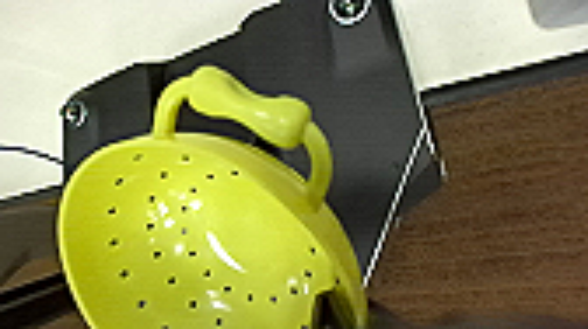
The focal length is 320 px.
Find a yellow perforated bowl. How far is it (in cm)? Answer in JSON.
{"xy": [204, 246], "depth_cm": 16.0}
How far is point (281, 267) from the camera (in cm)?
15.1
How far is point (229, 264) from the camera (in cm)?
15.9
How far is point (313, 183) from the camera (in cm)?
12.7
